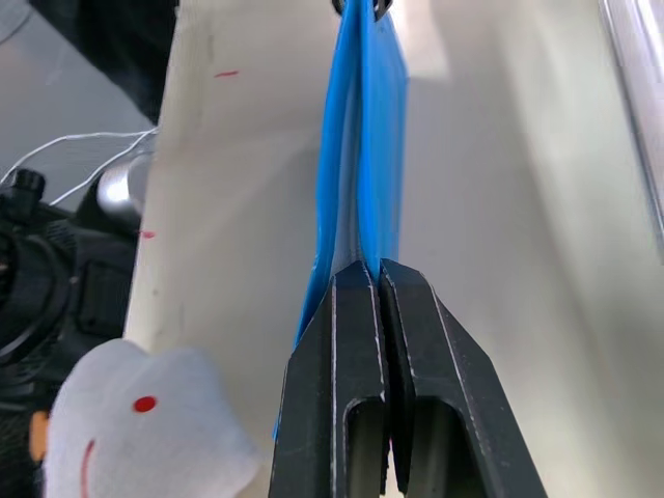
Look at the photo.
Report the depth value at the spot at pixel (x=609, y=33). Round it.
Seen from the camera, the spot at pixel (x=609, y=33) lies at a depth of 7 inches.

What's the depth to the spot at pixel (x=268, y=172)? Round it.
The image puts the spot at pixel (x=268, y=172) at a depth of 8 inches.

what is the distance from camera to the spot at pixel (x=640, y=48) minus the distance to the spot at pixel (x=183, y=429)
Round it.
The depth gap between the spot at pixel (x=183, y=429) and the farther spot at pixel (x=640, y=48) is 2 inches.

does the spot at pixel (x=246, y=78) sit closer to the lens than the spot at pixel (x=389, y=360) does
Yes or no?
no

Work out how far the spot at pixel (x=596, y=226) is from the camera's viewpoint. Round it.
The z-distance from the camera to the spot at pixel (x=596, y=226) is 6 inches.

Compute the norm of the vector from the spot at pixel (x=268, y=172) to the spot at pixel (x=246, y=78). Round it.
Measured point to point, the spot at pixel (x=268, y=172) and the spot at pixel (x=246, y=78) are 3 inches apart.

